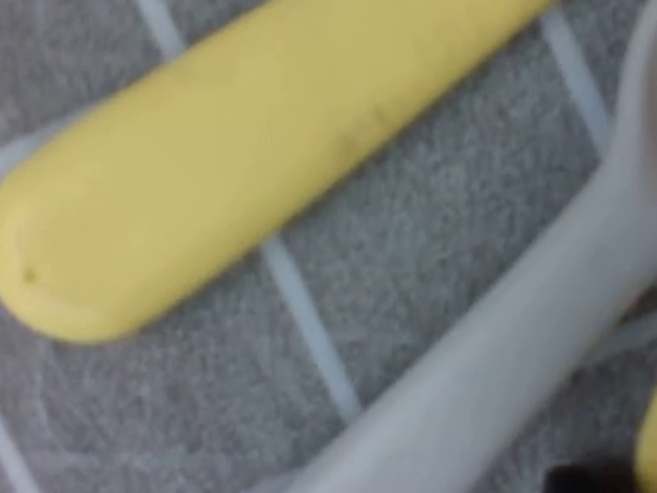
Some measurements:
Find the depth of point (66, 154). Use a full sentence. Answer: As far as I can tell, point (66, 154) is 10.9 centimetres from the camera.
Report the depth value at point (175, 303). Use a full sentence. Answer: The z-distance from the camera to point (175, 303) is 11.8 centimetres.
Between the grey fork @ (493, 402) and the spoon handle @ (322, 123), what's the distance? Use a full sentence. Answer: distance from the grey fork @ (493, 402) to the spoon handle @ (322, 123) is roughly 3.5 centimetres
what is distance between point (332, 393) and point (310, 417)
Use a full sentence. Answer: The estimated distance from point (310, 417) to point (332, 393) is 0.4 centimetres.
How far is point (462, 288) from point (175, 303)? Use a full sentence. Answer: distance from point (462, 288) to point (175, 303) is roughly 3.2 centimetres
So how far away from us is the spoon handle @ (322, 123) in this picture? Use a full sentence. Answer: The camera sees the spoon handle @ (322, 123) at a depth of 10.9 centimetres.
does the grey fork @ (493, 402) sit further than 8 centimetres away from the lens
Write 1 for yes and 0 for no. Answer: 1
Would you say point (203, 436) lies more than 7 centimetres from where the camera is? Write 1 for yes and 0 for no. Answer: 1
